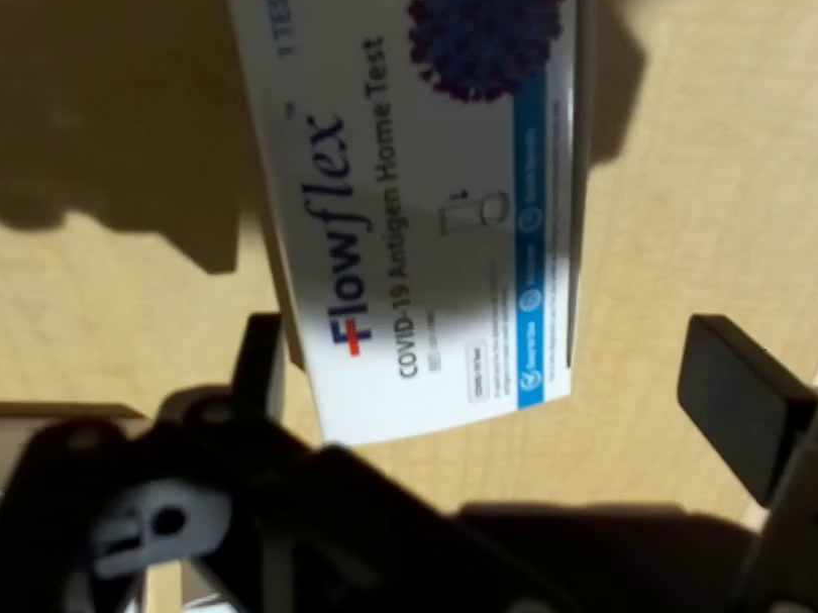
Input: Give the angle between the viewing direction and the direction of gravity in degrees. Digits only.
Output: 38
